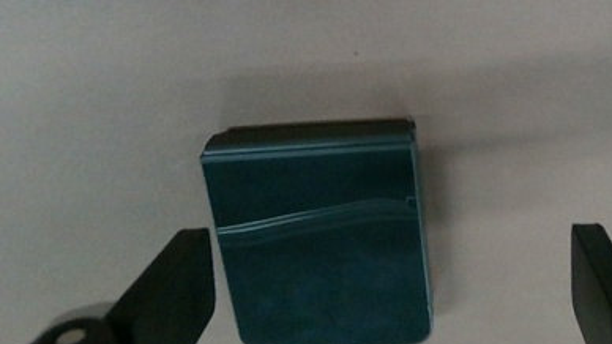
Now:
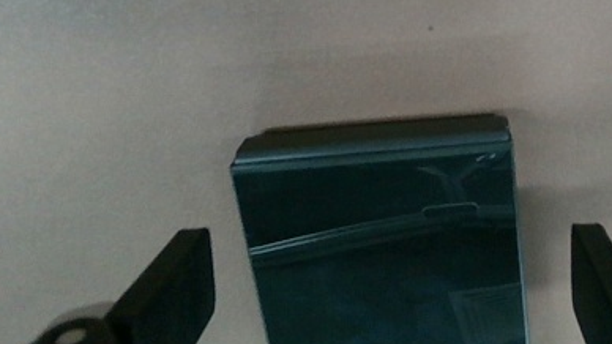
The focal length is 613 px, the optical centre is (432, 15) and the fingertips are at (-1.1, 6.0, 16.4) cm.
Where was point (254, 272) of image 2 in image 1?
[221, 248]
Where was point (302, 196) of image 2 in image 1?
[257, 184]
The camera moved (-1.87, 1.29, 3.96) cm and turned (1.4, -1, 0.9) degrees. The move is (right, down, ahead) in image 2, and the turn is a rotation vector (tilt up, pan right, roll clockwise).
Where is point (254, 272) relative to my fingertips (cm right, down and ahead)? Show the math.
Same point in image 1: (221, 248)
Lens distortion: small, but the shift is too small to rely on once the turn is undone
Depth ≈ 15.8 cm
Right of the camera = (x - centre x) × depth / focal length = (254 - 432) × 15.8 / 613 = -4.6 cm
Down from the camera = (y - centre y) × depth / focal length = (272 - 15) × 15.8 / 613 = 6.6 cm
From the fingertips = (right, down, depth) - fingertips = (-4.6, 6.6, 15.8) - (-1.1, 6.0, 16.4) = (-3.5, 0.6, -0.6) cm
Between the fingers? maybe
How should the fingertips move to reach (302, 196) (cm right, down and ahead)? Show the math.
Same point in image 1: (257, 184)
Lens distortion: small
Corrected for the turn = (257, 184) rotated by (-1.4, 1, -0.9) degrees = (270, 202)
Disparity in x = 270 - 302 = -32 px
Pixels from centre = 270 - 432 = -162 px
Depth = (focal length × move right - pixels from centre × move ahead) / disparity = (613 × (-1.87) - (-162) × 3.96) / (-32) = (-1146.31 - (-641.52)) / (-32) = -504.79 / (-32) = 15.8 cm
Right of the camera = (x - centre x) × depth / focal length = (302 - 432) × 15.8 / 613 = -3.4 cm
Down from the camera = (y - centre y) × depth / focal length = (196 - 15) × 15.8 / 613 = 4.7 cm
From the fingertips = (right, down, depth) - fingertips = (-3.4, 4.7, 15.8) - (-1.1, 6.0, 16.4) = (-2.3, -1.3, -0.6) cm
Between the fingers? maybe
